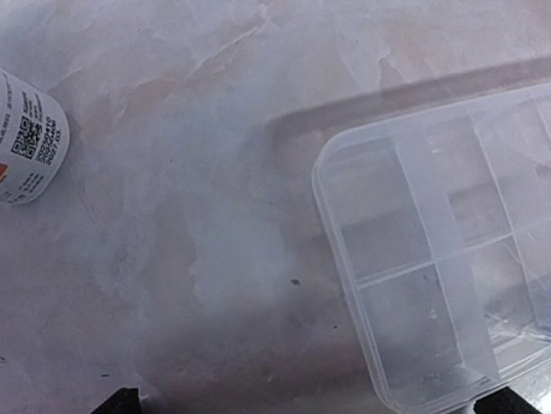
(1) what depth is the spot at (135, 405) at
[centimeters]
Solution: 9.3 cm
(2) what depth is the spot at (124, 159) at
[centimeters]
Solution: 11.3 cm
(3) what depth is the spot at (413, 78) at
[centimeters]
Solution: 11.5 cm
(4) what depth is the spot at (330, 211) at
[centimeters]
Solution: 10.9 cm
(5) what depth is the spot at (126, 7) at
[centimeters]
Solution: 12.2 cm
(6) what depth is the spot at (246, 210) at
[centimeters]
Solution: 10.9 cm
